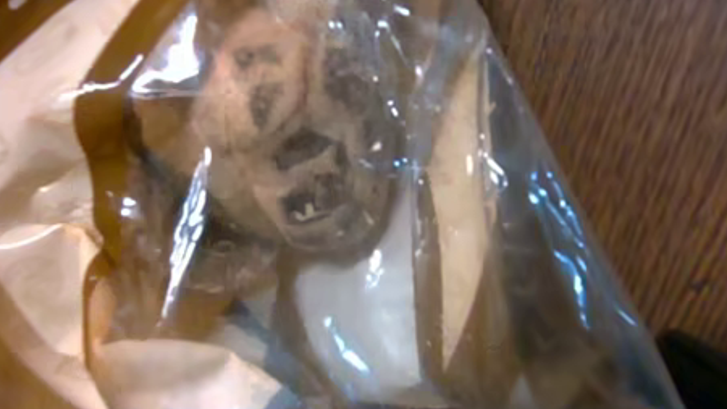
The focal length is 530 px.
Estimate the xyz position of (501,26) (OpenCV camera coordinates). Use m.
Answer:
(0.024, -0.031, 0.089)

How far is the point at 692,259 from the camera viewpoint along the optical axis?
9.6cm

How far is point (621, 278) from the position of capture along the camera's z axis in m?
0.099

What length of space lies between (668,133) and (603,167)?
13 millimetres

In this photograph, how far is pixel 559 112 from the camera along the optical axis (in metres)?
0.092

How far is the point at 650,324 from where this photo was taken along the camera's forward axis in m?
0.100

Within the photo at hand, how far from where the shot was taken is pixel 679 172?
92 mm

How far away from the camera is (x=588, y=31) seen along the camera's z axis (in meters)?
0.088

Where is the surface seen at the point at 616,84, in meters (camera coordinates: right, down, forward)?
(0.044, -0.021, 0.089)

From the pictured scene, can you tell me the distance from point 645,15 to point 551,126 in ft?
0.079

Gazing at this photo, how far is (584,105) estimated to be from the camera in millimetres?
91

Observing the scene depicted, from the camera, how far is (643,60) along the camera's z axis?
0.088 meters

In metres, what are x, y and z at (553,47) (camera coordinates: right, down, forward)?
(0.033, -0.027, 0.089)

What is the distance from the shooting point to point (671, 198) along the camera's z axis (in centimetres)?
9.4
